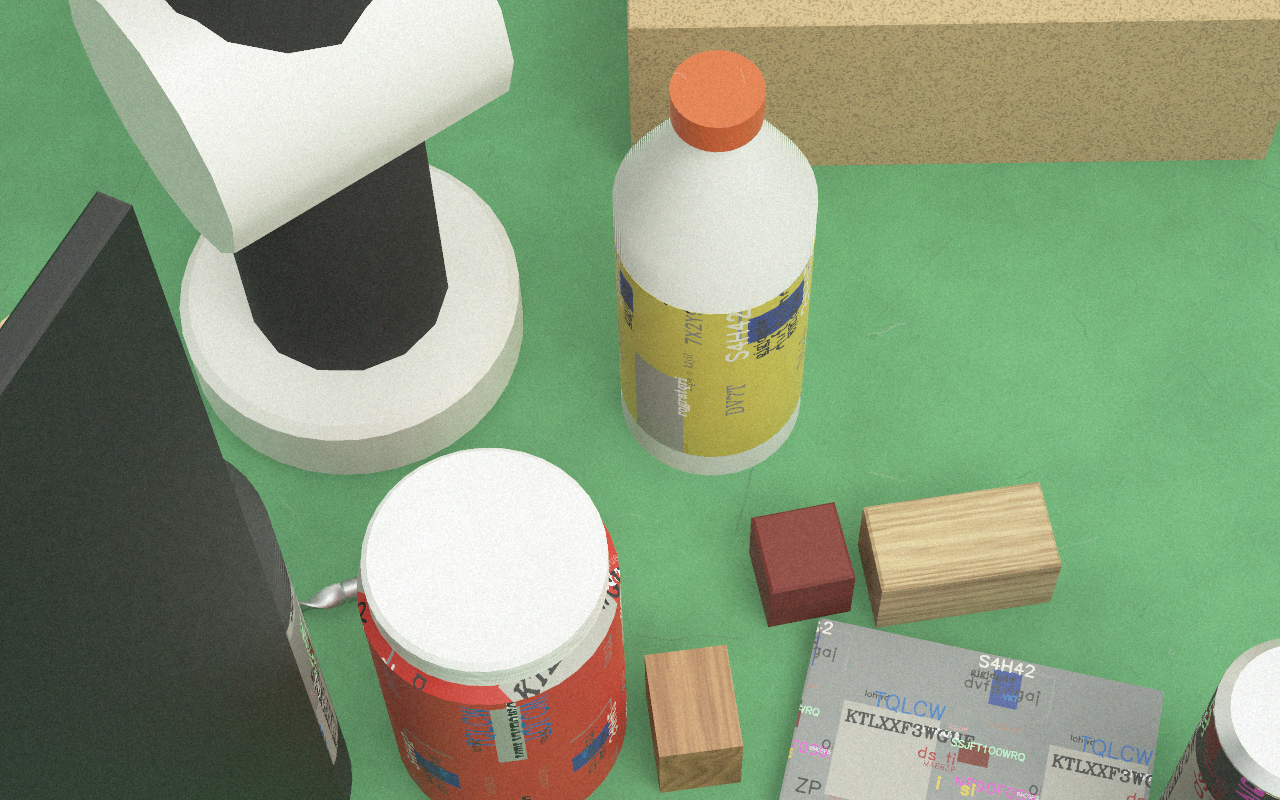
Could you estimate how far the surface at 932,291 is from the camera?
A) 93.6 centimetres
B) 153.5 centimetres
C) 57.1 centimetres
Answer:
A)
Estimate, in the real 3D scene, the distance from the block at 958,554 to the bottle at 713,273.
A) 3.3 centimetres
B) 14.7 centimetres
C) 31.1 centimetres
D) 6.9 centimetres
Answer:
B)
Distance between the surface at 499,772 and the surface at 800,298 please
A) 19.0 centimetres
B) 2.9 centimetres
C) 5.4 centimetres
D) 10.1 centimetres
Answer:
A)
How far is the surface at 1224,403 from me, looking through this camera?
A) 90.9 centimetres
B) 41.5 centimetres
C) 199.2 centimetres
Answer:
A)
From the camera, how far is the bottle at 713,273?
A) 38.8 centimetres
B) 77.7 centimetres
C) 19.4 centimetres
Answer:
B)
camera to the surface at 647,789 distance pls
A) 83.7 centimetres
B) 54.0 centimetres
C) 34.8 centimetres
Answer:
A)
